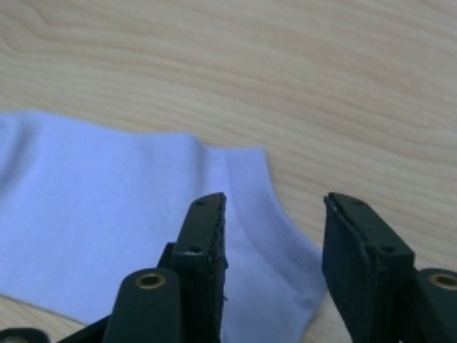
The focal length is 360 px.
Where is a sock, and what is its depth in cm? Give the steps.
Position in the image: (43, 198)
Endpoints: (68, 318), (150, 135)
Apparent size = sqrt((150 - 68)^2 + (318 - 135)^2) = 201 px
Real size: about 8.4 cm
Distance from the camera = focal length * real size / apparent size = 360 * 8.4 / 201 = 15.0 cm
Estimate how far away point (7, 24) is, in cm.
20.9
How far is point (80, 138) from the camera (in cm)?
16.6
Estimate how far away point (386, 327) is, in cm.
7.2
